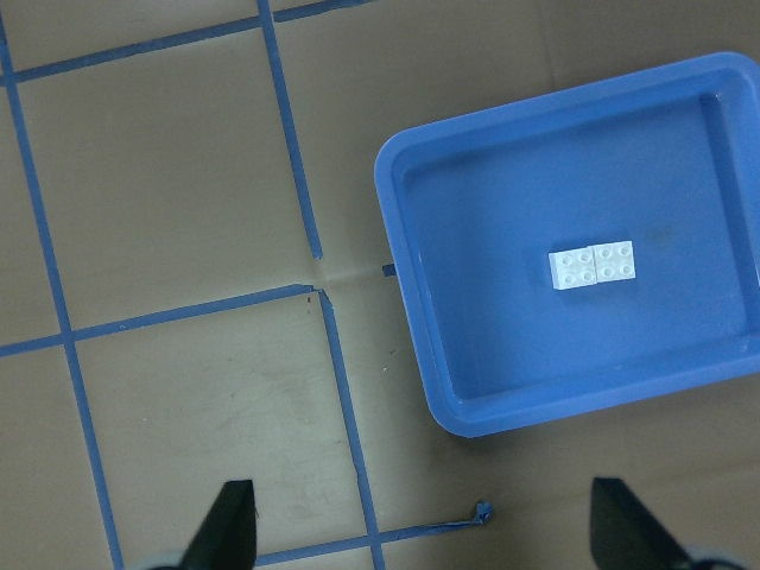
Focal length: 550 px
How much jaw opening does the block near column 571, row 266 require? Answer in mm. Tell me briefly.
It measures about 36 mm.
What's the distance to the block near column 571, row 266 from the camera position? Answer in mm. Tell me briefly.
I'd say 472 mm.
